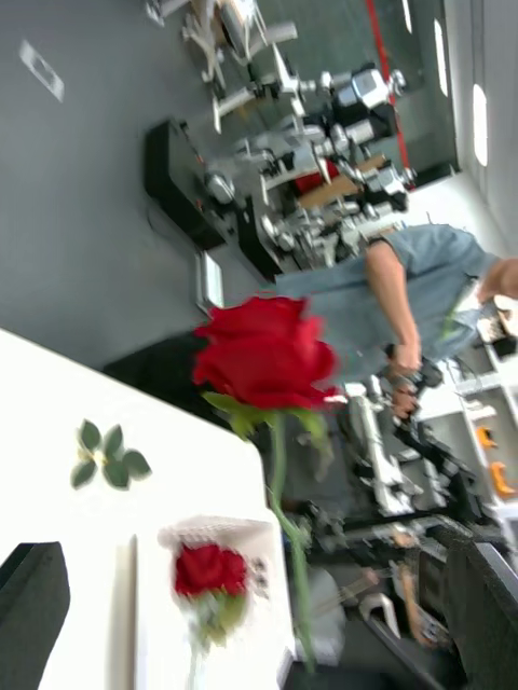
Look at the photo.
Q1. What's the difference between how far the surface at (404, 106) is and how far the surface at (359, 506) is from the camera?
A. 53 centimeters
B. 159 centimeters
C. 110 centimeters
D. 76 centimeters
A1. B. 159 centimeters

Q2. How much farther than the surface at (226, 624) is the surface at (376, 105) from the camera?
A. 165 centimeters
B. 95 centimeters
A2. A. 165 centimeters

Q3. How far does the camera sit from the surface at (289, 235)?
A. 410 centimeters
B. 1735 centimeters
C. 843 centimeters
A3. A. 410 centimeters

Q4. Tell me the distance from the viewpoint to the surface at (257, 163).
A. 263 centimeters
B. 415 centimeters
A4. A. 263 centimeters

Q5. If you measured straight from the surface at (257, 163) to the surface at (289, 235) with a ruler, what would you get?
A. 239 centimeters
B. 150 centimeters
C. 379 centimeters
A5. B. 150 centimeters

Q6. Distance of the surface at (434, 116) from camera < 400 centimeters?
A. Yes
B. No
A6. B. No

